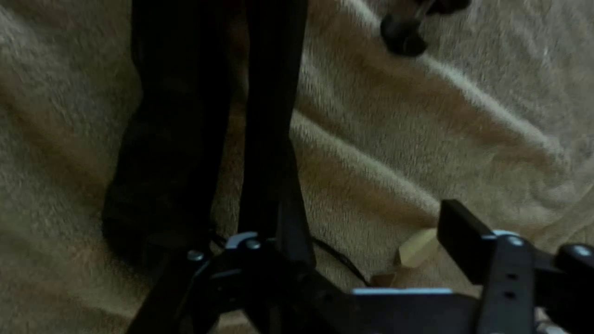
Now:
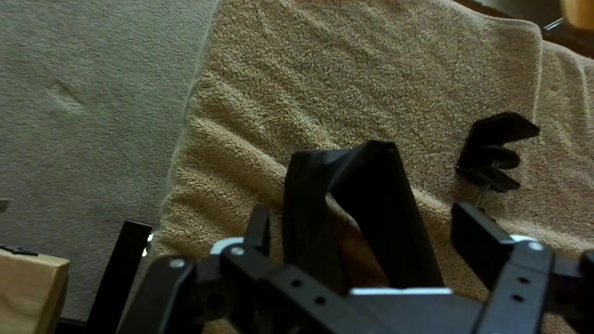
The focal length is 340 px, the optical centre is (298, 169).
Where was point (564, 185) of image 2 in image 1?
[507, 39]
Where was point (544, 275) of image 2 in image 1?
on the gripper
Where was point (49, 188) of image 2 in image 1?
out of view
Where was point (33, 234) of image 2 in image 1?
out of view
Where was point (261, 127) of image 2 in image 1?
out of view
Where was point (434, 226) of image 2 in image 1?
[355, 41]
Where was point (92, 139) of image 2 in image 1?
out of view
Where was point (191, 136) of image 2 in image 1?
out of view
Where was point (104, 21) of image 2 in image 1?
out of view
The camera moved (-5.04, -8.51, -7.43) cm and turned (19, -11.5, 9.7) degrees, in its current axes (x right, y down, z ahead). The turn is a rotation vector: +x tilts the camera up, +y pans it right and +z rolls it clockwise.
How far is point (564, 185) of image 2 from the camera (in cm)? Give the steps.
Same point in image 1: (507, 39)
Lens distortion: small
With the camera's turn undone = (507, 39) rotated by (-19, 11.5, -9.7) degrees = (571, 108)
Parallax in y = 108 - 185 = -77 px
Pixels from centre = 108 - 169 = -61 px
Depth = (focal length * move down - pixels from centre * move ahead) / parallax = (340 * (-8.51) - (-61) * (-7.43)) / (-77) = (-2893.4 - 453.23) / (-77) = -3346.63 / (-77) = 43.5 cm
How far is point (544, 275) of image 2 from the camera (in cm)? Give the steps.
Same point in image 1: it moves with the camera, so can't triangulate
Depth ≈ 9.4 cm
